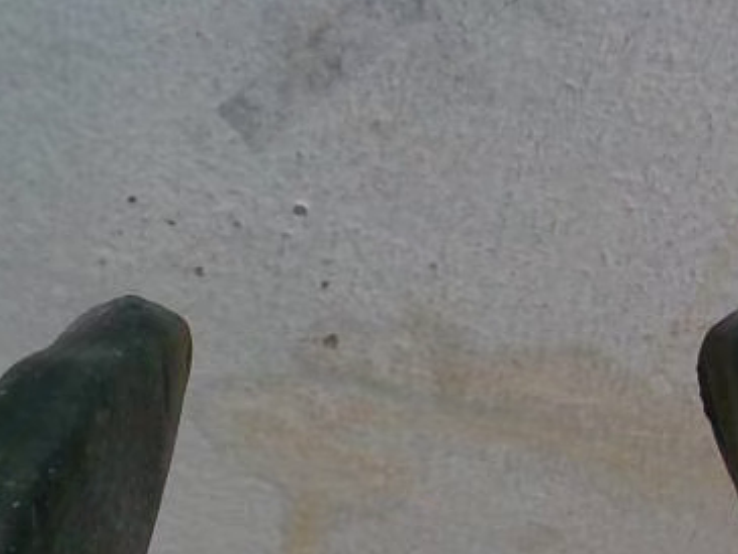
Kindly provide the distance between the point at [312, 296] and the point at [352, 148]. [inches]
1.4 in

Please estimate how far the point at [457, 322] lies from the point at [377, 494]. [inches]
2.1 in

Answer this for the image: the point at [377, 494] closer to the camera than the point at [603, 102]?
no

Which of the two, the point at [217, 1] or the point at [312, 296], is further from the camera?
the point at [312, 296]

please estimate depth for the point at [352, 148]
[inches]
6.5 in

